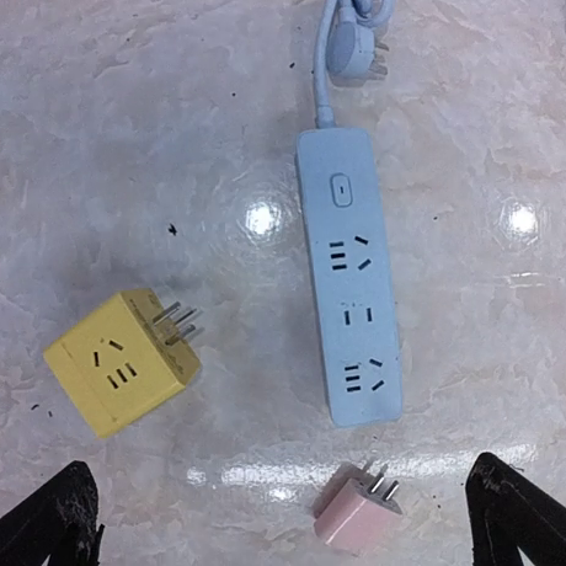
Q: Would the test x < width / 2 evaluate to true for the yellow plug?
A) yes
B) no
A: A
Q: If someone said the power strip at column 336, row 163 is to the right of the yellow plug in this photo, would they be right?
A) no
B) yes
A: B
